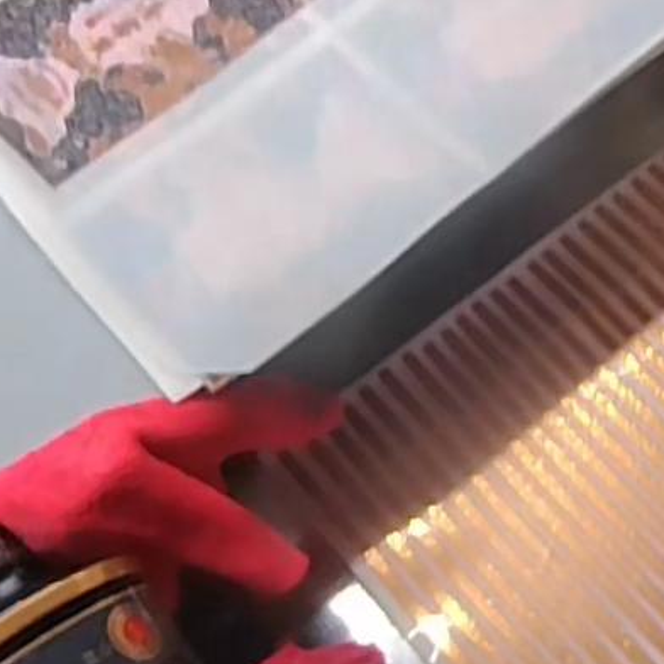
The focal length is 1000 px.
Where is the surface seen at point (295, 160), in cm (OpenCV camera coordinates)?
(-1.3, -6.7, 42.7)

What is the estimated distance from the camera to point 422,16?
45.0cm

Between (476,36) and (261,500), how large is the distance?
0.748ft

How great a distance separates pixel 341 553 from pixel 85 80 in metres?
0.23

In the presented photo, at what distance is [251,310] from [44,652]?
0.493ft

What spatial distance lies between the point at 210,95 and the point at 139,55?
41 mm

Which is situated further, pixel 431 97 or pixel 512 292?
pixel 512 292

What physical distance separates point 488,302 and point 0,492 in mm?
266

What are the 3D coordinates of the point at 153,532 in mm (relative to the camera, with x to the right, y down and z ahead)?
(-63, 72, 356)

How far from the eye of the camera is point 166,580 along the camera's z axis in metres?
0.37

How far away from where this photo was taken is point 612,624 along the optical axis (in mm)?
428

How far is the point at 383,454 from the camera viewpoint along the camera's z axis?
1.606 ft

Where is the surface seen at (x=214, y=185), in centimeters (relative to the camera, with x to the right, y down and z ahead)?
(-4.6, -5.6, 42.5)

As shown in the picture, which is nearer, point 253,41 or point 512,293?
point 253,41

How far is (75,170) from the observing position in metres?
0.44

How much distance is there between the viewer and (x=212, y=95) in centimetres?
44.9

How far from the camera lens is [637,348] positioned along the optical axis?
0.49 meters

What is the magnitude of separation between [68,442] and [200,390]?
0.170ft

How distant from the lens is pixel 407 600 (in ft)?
1.46

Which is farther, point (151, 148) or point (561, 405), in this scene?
point (561, 405)

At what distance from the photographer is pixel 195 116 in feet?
1.46
